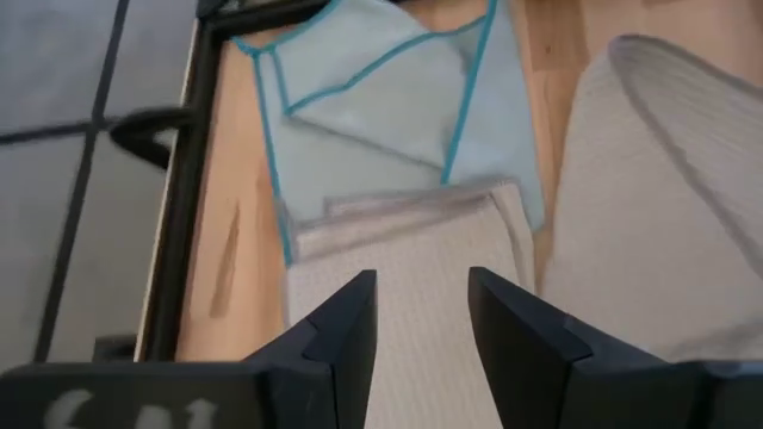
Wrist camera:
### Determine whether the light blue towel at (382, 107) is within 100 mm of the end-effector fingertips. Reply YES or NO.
NO

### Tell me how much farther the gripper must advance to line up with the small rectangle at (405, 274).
Approx. 0.171 m.

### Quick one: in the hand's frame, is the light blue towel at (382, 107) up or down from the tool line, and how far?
Up: 0.031 m.

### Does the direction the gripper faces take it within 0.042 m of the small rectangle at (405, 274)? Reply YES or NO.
NO

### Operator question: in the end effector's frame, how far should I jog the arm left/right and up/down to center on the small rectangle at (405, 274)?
Right: 0.005 m; down: 0.088 m.

